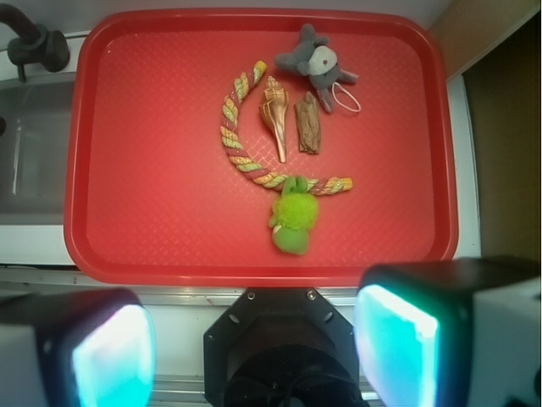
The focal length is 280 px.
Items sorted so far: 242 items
Input: Camera-to-spot at pixel column 187, row 62 range in inches?
Output: 12.2
Input: what depth is the spot at pixel column 99, row 203 at
Give it in inches.
Output: 11.7
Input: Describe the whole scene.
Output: A red tray holds a curved, colorful twisted rope, a spiral seashell, a short piece of brown wood or bark, a grey plush toy and a fuzzy green toy. A grey sink with a dark faucet is on the left. Parts of the gripper, with glowing blue-green pads, are at the bottom.
Input: What's the distance to the red tray at column 152, row 230 from the camera position in inches?
Output: 11.6
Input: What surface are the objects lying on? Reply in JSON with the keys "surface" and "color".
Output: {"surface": "tray", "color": "red"}
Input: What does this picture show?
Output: It shows a gripper's view of a red tray with a few small objects on it, including soft toys, a shell and a twisted rope.
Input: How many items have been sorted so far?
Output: 242 items
